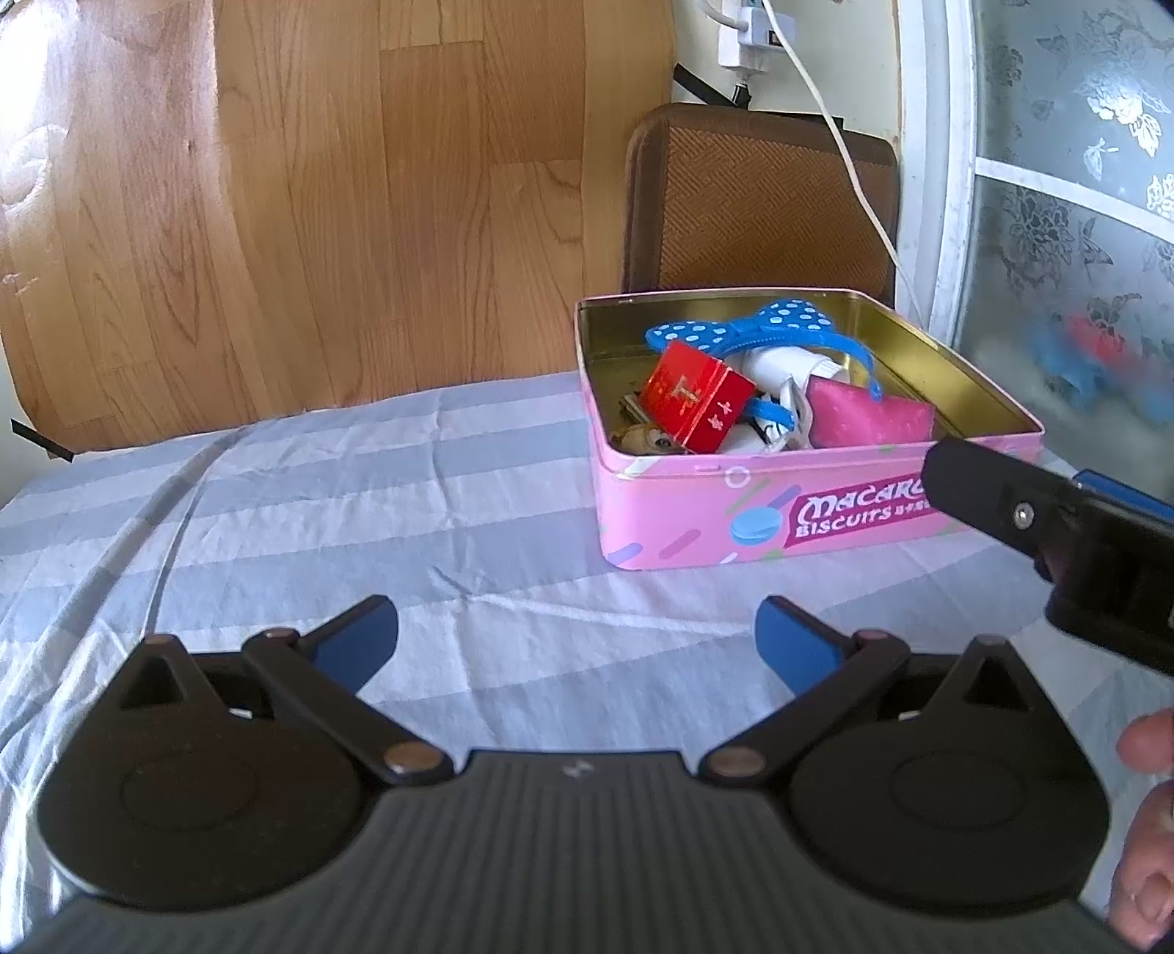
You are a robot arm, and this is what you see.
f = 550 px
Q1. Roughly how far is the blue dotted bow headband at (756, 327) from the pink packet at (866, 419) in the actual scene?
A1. about 5.0 inches

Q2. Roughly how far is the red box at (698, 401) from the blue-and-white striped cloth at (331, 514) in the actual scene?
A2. about 9.9 inches

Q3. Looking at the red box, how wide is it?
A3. about 2.2 inches

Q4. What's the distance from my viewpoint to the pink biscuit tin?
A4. about 10.7 inches

